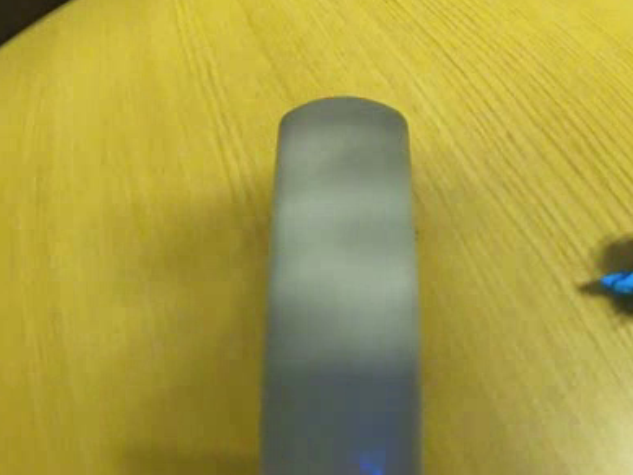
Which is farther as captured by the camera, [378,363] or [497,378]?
[497,378]

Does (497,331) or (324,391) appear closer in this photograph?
(324,391)

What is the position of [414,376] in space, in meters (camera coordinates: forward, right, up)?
(0.109, 0.021, -0.034)

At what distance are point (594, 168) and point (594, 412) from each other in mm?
103

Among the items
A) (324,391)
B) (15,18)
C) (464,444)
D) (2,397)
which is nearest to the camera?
(324,391)

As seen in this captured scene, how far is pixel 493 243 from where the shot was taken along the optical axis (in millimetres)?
178

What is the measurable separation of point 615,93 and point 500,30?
0.221ft

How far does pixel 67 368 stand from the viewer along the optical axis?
20.6 cm

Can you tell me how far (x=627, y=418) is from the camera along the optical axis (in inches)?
5.39

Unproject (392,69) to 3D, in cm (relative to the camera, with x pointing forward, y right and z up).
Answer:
(22.9, 3.5, 8.9)

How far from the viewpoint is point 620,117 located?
7.29 inches

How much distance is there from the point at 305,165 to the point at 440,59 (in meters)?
0.134

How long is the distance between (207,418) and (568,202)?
16.2 centimetres

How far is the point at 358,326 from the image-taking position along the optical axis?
0.108 meters

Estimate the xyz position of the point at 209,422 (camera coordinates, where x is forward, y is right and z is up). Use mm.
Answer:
(178, -40, -77)

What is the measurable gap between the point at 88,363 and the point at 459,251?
0.531 feet

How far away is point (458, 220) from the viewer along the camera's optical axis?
186mm

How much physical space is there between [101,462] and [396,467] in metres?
0.146

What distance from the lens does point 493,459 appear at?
144mm

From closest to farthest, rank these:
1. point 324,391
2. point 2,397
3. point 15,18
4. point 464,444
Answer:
point 324,391
point 464,444
point 2,397
point 15,18

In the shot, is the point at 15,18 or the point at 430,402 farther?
the point at 15,18

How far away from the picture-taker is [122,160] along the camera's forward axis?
0.826 ft

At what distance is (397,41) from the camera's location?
237mm
